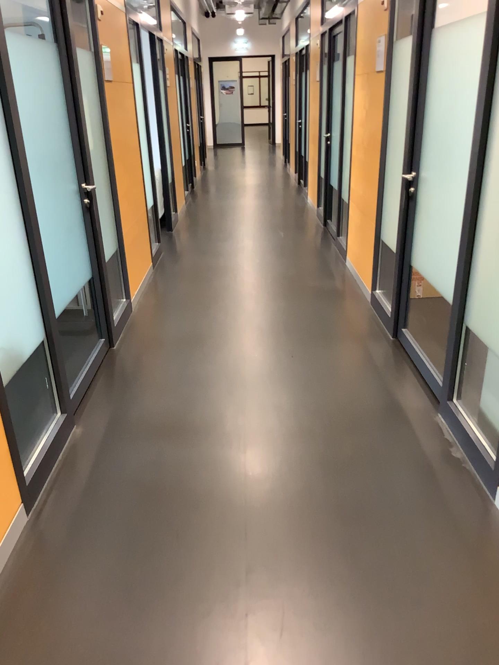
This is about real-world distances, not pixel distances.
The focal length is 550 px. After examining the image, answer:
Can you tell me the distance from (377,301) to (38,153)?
2.50m

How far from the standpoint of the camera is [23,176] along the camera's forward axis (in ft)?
7.22

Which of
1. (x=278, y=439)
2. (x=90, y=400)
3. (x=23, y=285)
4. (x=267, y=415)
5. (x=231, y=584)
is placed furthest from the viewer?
(x=90, y=400)

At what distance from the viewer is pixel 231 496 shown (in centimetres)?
220

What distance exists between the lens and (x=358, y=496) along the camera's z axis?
2.18m

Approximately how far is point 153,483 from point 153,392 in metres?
0.78

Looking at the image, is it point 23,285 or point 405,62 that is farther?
point 405,62

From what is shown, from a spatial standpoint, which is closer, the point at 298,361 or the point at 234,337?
the point at 298,361

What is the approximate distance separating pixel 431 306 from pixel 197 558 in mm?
2747

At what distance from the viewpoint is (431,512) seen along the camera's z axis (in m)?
2.08

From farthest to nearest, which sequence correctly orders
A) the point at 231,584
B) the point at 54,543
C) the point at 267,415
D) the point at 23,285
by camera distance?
the point at 267,415
the point at 23,285
the point at 54,543
the point at 231,584

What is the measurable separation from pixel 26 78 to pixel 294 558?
6.96 ft

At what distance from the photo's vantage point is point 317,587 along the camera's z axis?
1774 millimetres

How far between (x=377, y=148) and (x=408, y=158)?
25cm

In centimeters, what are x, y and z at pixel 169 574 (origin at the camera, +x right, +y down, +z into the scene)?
(-27, 83, 184)

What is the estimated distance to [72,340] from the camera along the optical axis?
3256 millimetres

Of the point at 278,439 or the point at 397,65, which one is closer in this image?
the point at 278,439

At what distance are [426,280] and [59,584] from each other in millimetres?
3388

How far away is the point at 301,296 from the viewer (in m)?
4.32

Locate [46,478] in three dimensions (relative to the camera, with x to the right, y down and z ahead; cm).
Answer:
(-83, 63, 228)

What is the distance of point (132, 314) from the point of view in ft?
13.4

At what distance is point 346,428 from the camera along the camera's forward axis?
2621 millimetres

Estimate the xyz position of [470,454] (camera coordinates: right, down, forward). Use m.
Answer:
(0.93, 0.54, 2.32)
